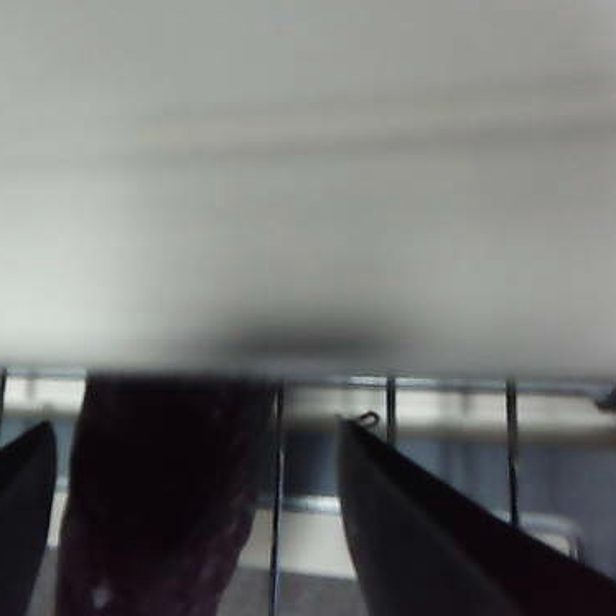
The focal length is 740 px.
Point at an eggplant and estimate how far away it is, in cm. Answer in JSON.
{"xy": [158, 531], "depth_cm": 12.6}
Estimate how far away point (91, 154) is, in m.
0.090
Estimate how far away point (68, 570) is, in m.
0.127
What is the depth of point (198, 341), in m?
0.097
